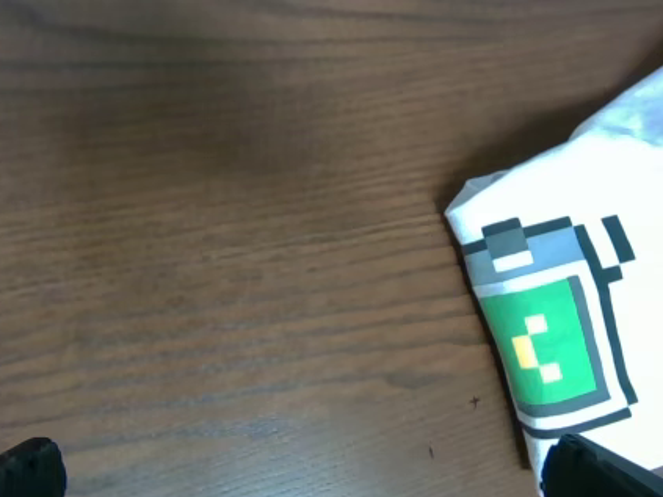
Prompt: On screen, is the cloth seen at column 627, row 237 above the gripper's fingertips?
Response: yes

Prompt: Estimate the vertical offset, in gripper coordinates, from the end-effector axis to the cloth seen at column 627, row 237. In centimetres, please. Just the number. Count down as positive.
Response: 2

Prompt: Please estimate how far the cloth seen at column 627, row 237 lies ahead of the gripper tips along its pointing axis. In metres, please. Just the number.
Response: 0.18

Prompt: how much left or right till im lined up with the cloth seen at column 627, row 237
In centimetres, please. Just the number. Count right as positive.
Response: 17

